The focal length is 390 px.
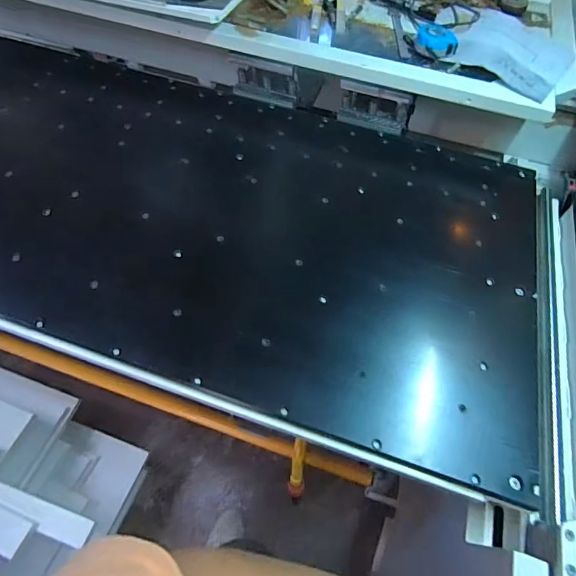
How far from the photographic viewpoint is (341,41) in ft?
2.503

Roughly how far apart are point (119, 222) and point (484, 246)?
640 mm

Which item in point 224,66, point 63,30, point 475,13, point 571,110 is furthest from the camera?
point 63,30

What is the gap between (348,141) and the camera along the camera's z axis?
78.0 centimetres

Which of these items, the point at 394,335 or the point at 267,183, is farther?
the point at 267,183

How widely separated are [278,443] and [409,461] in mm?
234

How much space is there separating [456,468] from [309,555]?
1.004 m

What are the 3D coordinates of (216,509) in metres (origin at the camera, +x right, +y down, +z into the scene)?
(-0.206, 0.665, 1.347)

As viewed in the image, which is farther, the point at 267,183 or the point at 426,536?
the point at 426,536

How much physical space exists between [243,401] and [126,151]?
0.545m

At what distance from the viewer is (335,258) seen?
643 mm

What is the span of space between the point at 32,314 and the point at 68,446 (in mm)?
625

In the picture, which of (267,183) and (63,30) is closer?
(267,183)

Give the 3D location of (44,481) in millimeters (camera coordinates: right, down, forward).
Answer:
(-561, 438, 1058)

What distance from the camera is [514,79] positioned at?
653mm

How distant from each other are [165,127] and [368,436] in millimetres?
702

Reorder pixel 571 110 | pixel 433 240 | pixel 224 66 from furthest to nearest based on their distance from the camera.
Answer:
pixel 224 66 > pixel 571 110 > pixel 433 240

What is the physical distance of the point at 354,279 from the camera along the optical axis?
2.058ft

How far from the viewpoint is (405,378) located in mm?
571

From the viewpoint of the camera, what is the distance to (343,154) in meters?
0.765

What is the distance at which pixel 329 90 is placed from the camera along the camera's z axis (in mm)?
1050

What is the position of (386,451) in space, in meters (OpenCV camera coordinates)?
(0.130, 0.203, 0.523)

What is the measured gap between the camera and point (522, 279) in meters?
0.623
